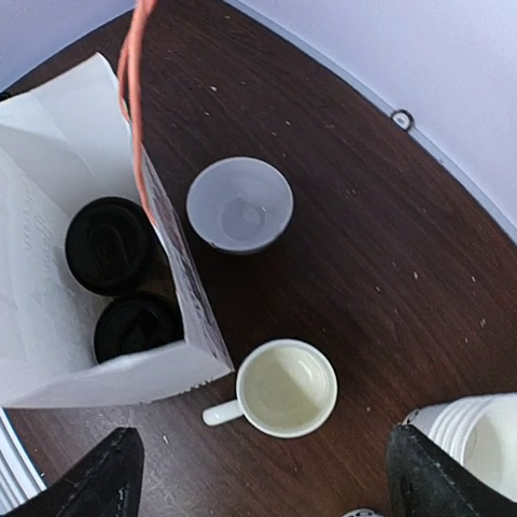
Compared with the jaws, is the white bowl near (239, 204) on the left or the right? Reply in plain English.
From what I can see, left.
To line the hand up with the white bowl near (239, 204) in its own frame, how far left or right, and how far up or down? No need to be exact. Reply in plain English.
Move the gripper 3 centimeters left and 4 centimeters down.
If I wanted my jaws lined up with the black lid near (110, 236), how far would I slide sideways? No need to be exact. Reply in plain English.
My estimate is 13 centimeters left.
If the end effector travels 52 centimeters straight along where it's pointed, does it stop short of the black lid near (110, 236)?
no
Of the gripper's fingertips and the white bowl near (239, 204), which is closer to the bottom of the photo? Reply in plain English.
The gripper's fingertips are closer to the bottom edge than the white bowl near (239, 204).
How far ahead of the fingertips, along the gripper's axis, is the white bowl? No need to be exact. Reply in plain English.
Looks like 38 centimeters.
